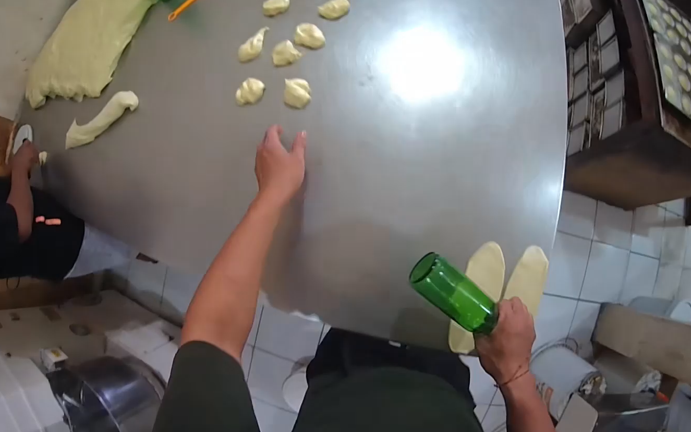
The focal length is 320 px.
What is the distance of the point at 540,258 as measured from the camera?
1.671 ft

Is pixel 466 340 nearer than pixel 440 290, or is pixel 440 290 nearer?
pixel 440 290

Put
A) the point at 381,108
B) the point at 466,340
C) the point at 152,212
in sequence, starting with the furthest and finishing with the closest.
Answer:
the point at 152,212, the point at 381,108, the point at 466,340

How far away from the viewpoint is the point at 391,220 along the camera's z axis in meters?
0.568

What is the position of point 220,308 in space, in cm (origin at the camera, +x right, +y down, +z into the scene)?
(-15.7, 11.9, 37.2)

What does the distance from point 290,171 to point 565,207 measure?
4.718 ft

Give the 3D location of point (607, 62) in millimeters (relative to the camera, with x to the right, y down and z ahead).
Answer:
(1026, -570, 822)

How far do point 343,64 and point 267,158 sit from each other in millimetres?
274

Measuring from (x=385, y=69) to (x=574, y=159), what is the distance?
1014 millimetres

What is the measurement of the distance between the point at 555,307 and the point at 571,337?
185mm

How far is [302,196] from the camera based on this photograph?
1.984 ft

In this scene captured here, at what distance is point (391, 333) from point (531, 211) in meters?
0.351

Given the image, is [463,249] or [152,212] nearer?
[463,249]

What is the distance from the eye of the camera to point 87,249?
84.3cm

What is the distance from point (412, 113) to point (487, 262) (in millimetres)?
305

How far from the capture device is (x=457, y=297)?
1.355 feet

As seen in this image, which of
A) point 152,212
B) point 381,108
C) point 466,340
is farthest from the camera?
point 152,212

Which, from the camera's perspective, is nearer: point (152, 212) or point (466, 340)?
point (466, 340)

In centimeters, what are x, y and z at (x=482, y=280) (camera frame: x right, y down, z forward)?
(24.3, 11.8, 52.7)

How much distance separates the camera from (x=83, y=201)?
75.9 cm

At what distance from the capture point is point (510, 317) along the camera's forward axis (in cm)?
40.6

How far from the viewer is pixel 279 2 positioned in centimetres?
61.6

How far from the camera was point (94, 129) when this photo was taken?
65.9 cm
